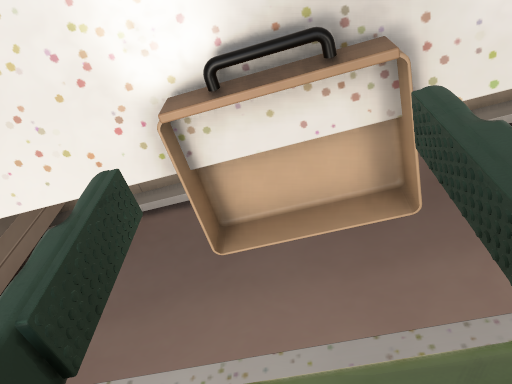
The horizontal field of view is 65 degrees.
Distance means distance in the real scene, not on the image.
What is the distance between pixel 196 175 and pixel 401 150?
0.196 metres

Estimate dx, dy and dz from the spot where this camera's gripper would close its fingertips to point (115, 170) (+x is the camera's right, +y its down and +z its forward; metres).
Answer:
(-0.054, 0.004, 0.001)

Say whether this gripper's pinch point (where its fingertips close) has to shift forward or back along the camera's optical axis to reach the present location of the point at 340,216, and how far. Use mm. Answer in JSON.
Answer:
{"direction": "forward", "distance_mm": 246}

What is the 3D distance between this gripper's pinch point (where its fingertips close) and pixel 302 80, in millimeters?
161

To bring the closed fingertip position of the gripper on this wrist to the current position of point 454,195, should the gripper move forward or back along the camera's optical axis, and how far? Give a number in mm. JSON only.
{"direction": "back", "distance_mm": 35}

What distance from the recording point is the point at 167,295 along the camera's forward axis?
107.0cm

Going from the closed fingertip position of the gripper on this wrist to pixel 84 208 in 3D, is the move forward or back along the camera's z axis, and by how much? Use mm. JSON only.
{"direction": "back", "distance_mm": 18}

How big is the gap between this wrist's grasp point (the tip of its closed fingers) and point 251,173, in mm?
255

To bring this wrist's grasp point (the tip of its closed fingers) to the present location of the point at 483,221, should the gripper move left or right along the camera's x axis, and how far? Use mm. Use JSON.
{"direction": "right", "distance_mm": 50}

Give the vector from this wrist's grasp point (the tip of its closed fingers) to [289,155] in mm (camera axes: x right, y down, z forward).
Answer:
(29, -23, 244)

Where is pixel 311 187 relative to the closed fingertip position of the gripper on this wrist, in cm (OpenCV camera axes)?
(5.3, 0.7, 26.4)

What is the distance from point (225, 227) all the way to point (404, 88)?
222mm

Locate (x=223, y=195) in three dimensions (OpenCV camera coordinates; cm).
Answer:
(-3.3, 0.4, 41.6)

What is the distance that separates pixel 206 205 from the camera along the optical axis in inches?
15.79

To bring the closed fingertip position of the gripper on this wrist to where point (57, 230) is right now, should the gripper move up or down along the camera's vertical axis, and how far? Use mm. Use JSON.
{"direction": "down", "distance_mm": 23}

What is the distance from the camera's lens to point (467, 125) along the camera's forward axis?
103 mm

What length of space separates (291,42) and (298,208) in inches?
7.18

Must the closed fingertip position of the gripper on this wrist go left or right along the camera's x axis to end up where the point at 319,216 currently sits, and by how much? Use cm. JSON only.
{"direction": "right", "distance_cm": 6.0}

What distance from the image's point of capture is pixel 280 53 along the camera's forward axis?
1.045ft

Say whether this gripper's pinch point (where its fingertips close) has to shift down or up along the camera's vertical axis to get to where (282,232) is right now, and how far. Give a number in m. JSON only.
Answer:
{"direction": "down", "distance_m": 0.052}
